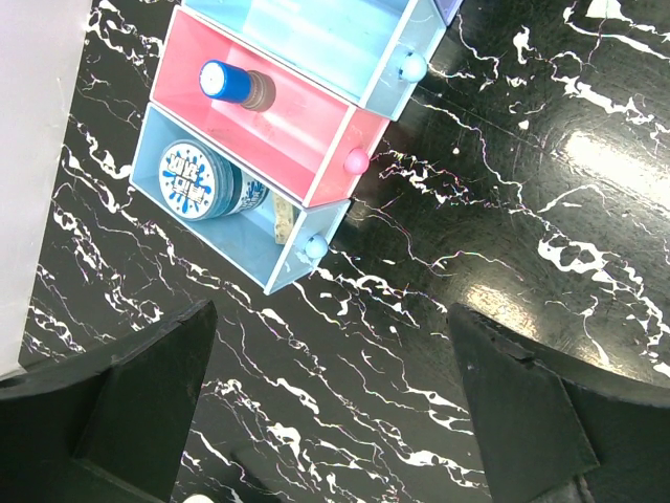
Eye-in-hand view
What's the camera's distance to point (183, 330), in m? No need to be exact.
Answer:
0.12 m
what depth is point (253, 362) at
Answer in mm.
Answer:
424 mm
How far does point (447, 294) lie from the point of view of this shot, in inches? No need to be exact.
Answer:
13 in
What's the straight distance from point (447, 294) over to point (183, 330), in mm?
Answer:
249 mm
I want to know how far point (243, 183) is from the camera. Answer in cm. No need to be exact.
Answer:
33 cm
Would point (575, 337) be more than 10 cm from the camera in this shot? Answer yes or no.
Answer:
Yes
